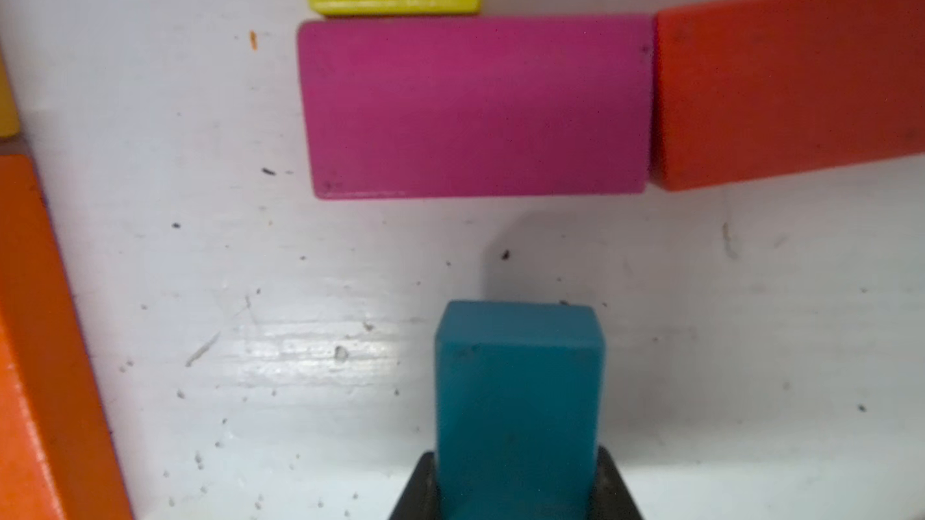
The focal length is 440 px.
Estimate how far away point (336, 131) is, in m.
0.07
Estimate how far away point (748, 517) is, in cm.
11.0
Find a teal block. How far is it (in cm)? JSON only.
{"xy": [518, 358], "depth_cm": 7.5}
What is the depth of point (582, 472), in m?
0.08
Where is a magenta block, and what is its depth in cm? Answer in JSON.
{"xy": [445, 106], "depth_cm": 7.5}
